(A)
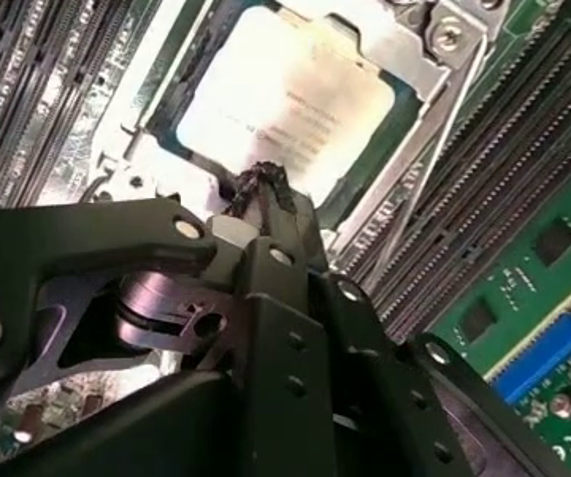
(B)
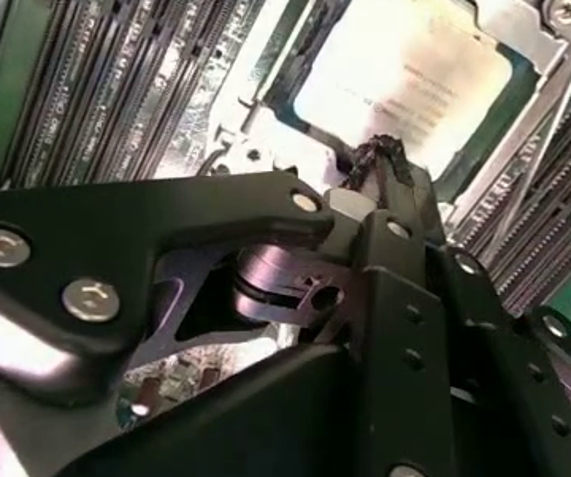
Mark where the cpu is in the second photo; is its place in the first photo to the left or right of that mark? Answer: Left
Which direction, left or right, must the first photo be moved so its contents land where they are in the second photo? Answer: Right
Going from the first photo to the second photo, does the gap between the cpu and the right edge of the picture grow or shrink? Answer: Shrink
